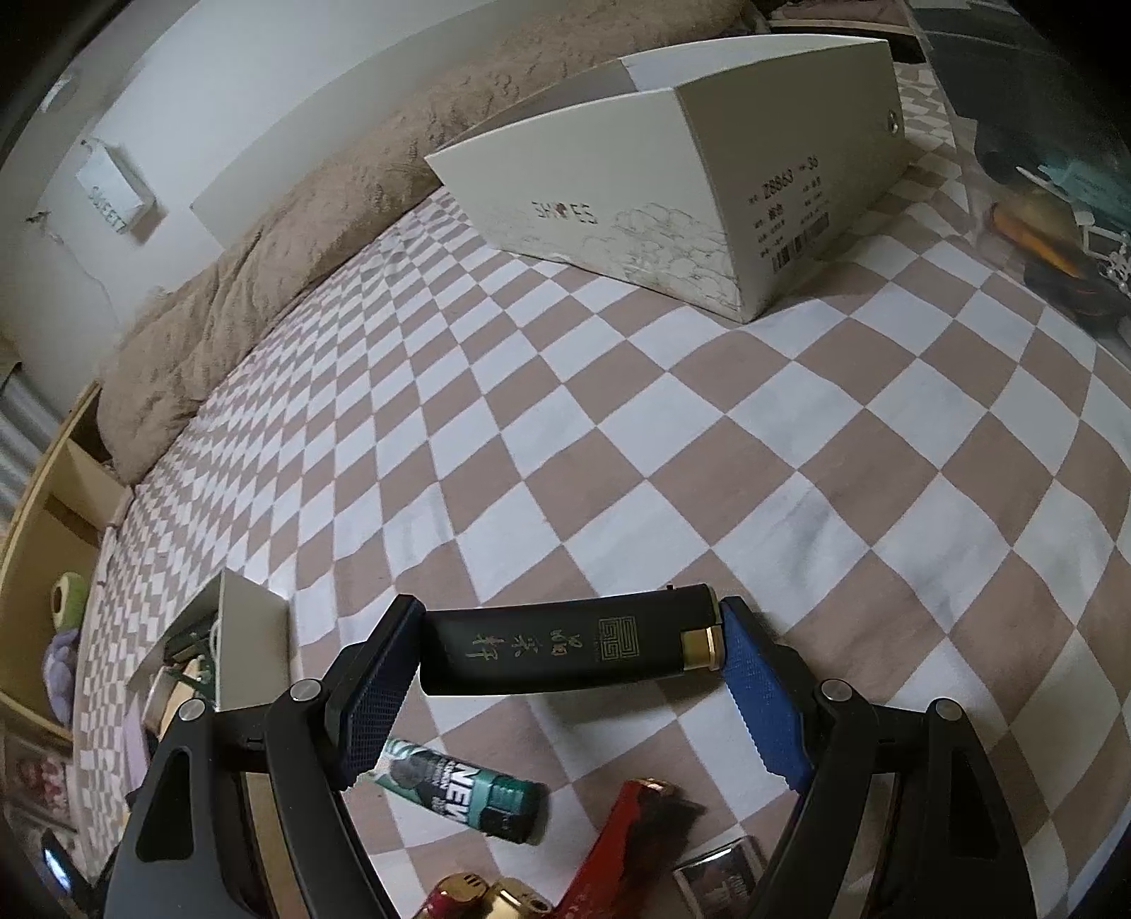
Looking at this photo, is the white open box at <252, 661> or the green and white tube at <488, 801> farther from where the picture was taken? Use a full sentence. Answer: Between the white open box at <252, 661> and the green and white tube at <488, 801>, the more distant from the lens is the white open box.
